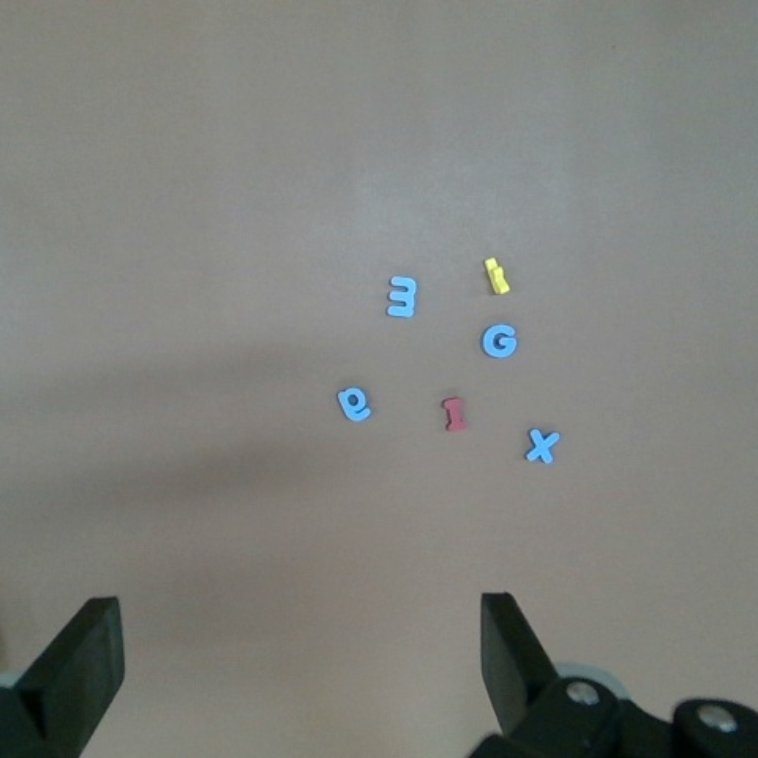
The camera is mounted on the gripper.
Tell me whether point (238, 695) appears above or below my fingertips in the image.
below

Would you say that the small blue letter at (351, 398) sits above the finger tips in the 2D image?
yes

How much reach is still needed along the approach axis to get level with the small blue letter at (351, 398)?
42.7 centimetres

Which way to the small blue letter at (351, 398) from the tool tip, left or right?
right

